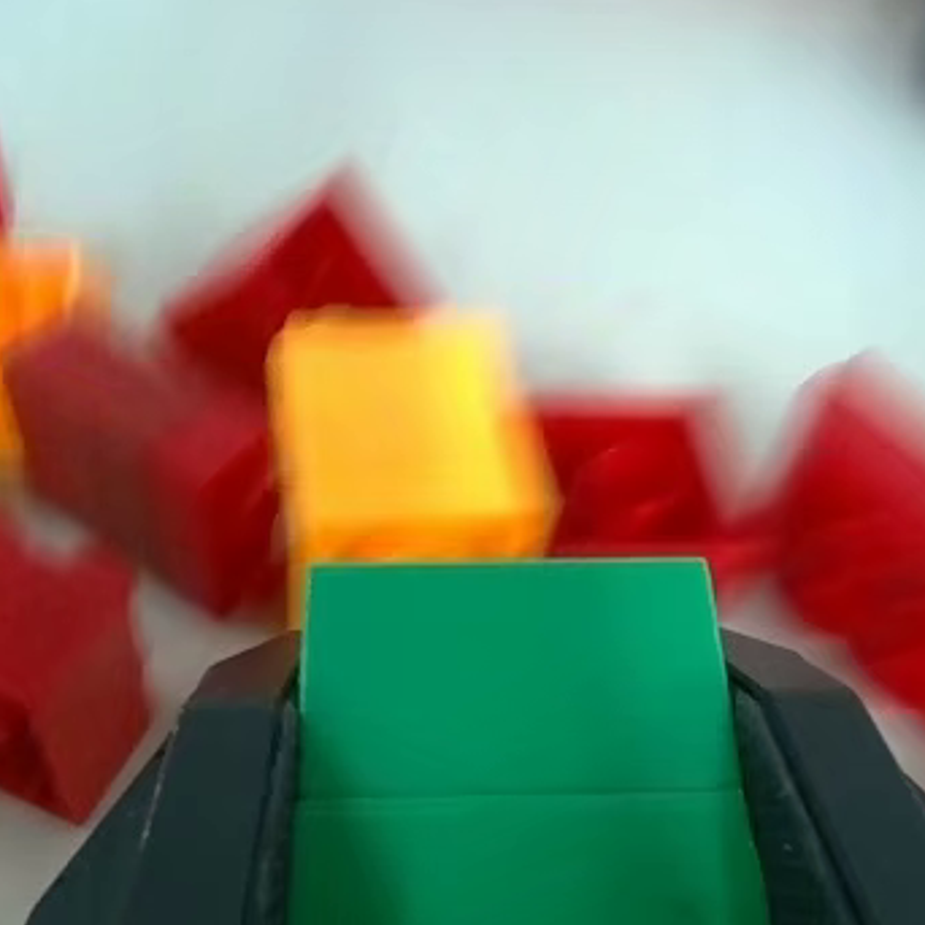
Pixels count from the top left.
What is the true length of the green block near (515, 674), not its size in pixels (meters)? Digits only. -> 0.032
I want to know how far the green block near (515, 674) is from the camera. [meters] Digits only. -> 0.081
